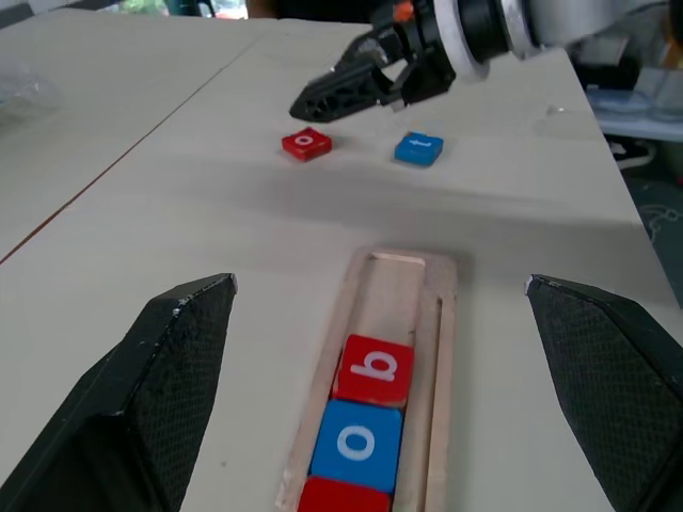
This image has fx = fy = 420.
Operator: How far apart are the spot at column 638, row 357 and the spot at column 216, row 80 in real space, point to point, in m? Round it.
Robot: It comes to 0.46 m.
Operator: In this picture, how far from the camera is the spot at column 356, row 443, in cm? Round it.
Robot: Maybe 16 cm.
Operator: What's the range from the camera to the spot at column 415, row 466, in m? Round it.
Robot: Depth: 0.16 m.
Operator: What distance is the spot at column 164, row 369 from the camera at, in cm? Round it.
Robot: Depth: 6 cm.
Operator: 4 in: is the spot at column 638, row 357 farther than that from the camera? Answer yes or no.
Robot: no
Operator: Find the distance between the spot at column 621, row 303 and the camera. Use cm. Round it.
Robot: Approximately 7 cm.
